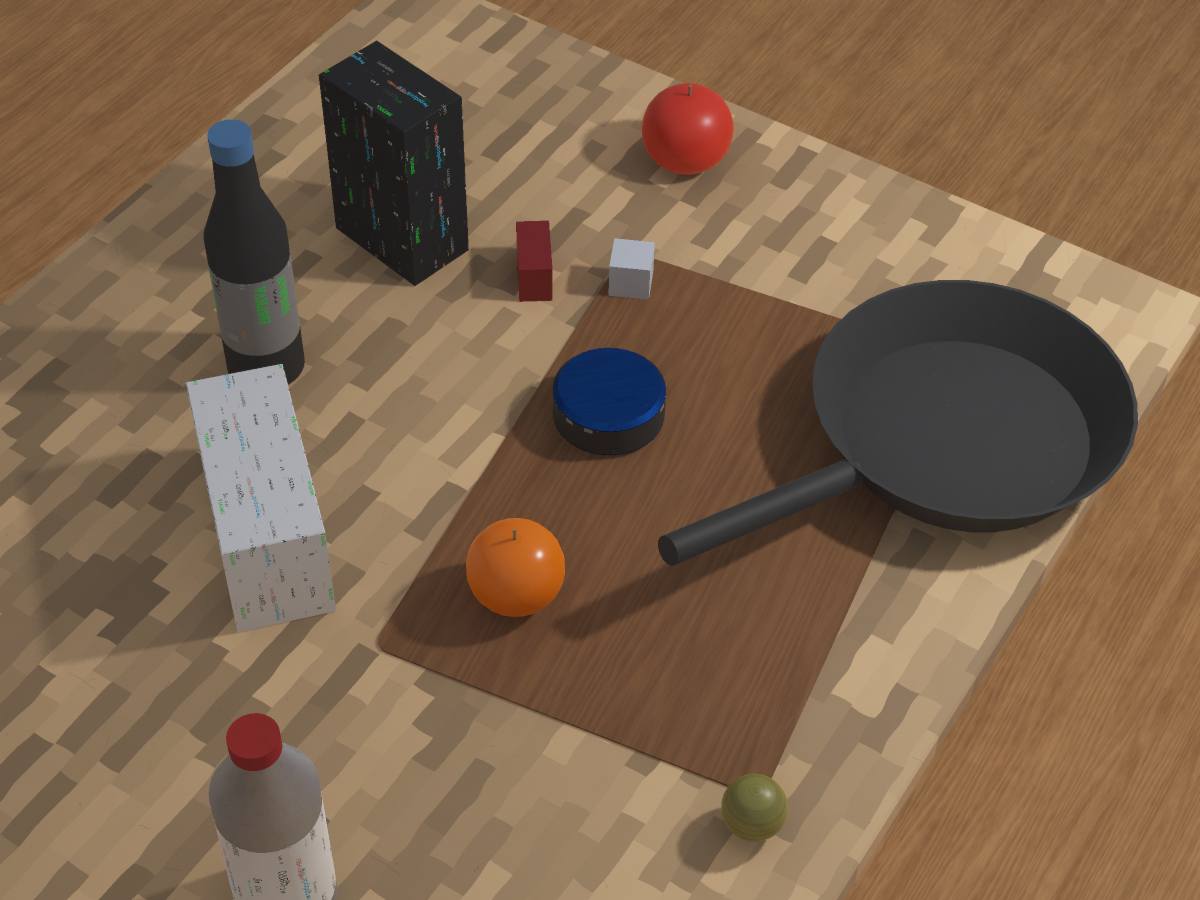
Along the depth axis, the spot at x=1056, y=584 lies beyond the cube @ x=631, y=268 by 2.8 feet.
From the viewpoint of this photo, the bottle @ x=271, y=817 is 3.8 feet away.
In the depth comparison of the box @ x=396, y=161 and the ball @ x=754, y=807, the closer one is the ball.
